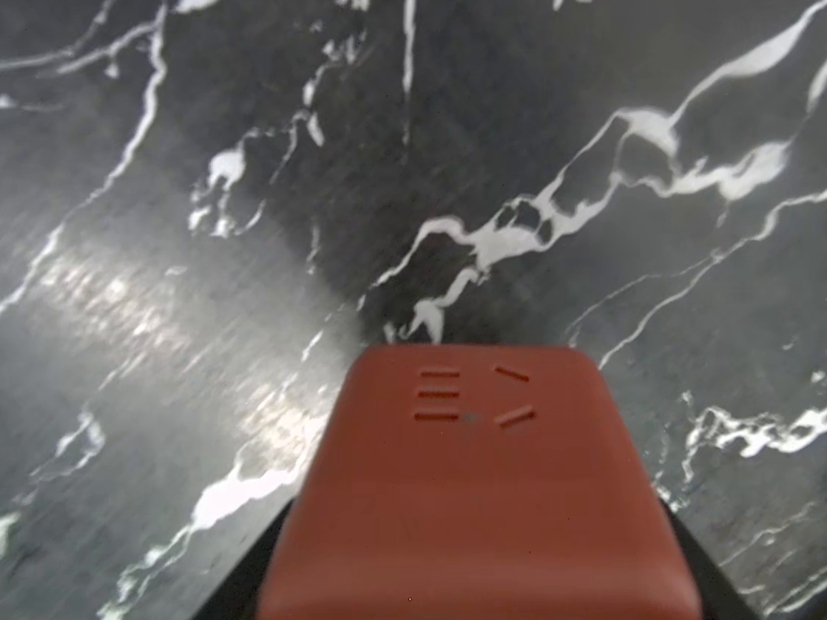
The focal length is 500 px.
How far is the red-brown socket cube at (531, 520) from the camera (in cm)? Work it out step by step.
True size ≈ 5.0 cm
Opposite edges: (290, 520), (668, 520)
Apparent size = 668 − 290 = 378 px
Depth = focal length × true size ÷ apparent size = 500 × 5.0 ÷ 378 = 6.6 cm
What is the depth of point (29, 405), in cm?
10.9
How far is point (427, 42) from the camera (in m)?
0.101
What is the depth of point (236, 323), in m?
0.113
